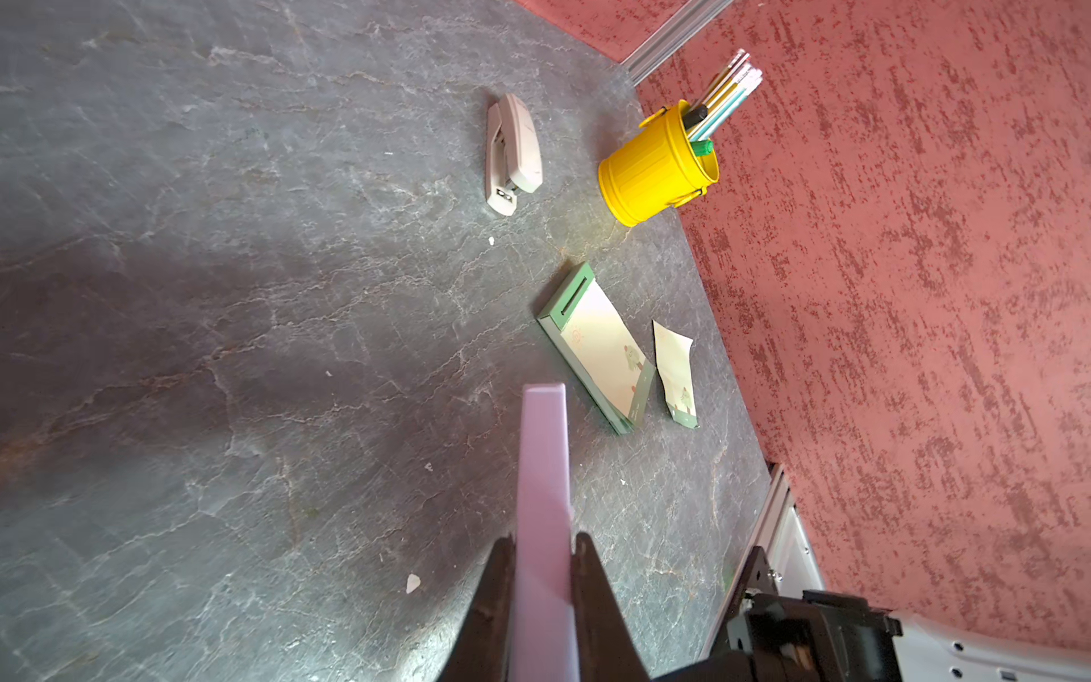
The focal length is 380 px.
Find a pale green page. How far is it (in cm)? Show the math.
Position in the image: (596, 335)
Opposite edges: (577, 305), (635, 393)
Size in the image = sqrt((635 - 577)^2 + (393 - 305)^2) = 105 px
True size ≈ 10.6 cm
Depth = focal length * true size / size in the image = 380 * 10.6 / 105 = 38.4 cm
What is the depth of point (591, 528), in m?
0.329
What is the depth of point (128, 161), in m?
0.181
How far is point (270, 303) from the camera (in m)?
0.206
